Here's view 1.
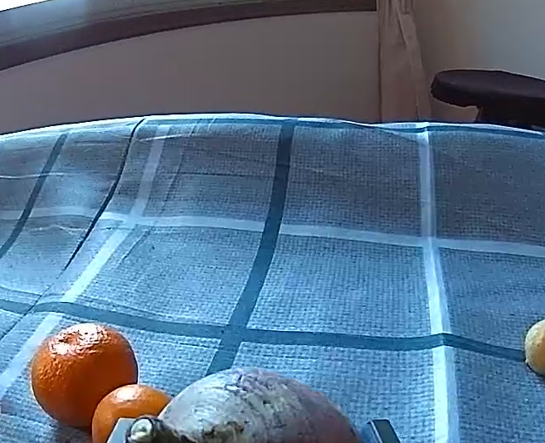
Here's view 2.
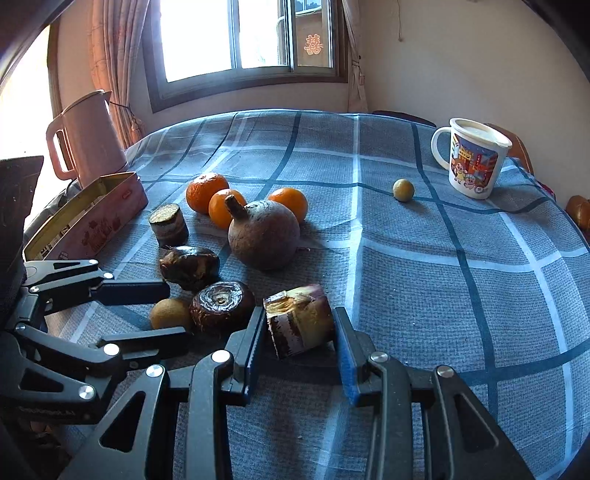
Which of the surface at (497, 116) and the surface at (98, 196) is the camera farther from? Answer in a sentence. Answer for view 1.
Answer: In terms of distance to the camera, between the surface at (497, 116) and the surface at (98, 196) the larger belongs to the surface at (497, 116).
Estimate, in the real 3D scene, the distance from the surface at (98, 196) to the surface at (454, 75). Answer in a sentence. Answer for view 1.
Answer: The real-world distance between the surface at (98, 196) and the surface at (454, 75) is approximately 191.7 cm.
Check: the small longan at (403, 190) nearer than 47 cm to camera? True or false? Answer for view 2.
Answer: True.
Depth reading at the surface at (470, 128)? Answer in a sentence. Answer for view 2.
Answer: The surface at (470, 128) has a depth from the camera of 21.8 cm.
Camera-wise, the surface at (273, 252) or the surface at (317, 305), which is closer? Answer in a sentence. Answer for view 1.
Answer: Of the surface at (273, 252) and the surface at (317, 305), the lower depth value goes to the surface at (317, 305).
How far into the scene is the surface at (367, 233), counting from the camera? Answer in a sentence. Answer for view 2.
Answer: Seen from the camera, the surface at (367, 233) lies at a depth of 18.1 cm.
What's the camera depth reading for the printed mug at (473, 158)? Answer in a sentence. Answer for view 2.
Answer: The picture puts the printed mug at (473, 158) at a depth of 20.7 cm.
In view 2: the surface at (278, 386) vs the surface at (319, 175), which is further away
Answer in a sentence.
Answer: Measured from the camera, the farther of the surface at (278, 386) and the surface at (319, 175) is the surface at (319, 175).
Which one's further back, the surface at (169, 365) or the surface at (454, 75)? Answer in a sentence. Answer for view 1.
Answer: Measured from the camera, the farther of the surface at (169, 365) and the surface at (454, 75) is the surface at (454, 75).
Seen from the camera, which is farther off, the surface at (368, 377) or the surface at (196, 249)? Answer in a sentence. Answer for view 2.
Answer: Ranking the surface at (368, 377) and the surface at (196, 249) by depth, the farther comes out as the surface at (196, 249).
